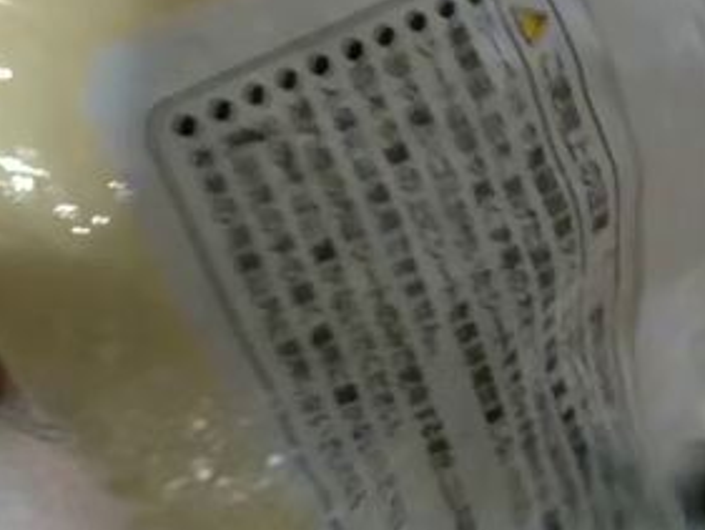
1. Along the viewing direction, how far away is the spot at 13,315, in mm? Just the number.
107
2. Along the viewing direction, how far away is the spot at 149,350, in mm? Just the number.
111
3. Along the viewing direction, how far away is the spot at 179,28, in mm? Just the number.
101
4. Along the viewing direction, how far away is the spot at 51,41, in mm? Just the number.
98
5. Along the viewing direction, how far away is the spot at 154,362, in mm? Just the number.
111
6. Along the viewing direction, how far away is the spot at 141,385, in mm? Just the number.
113
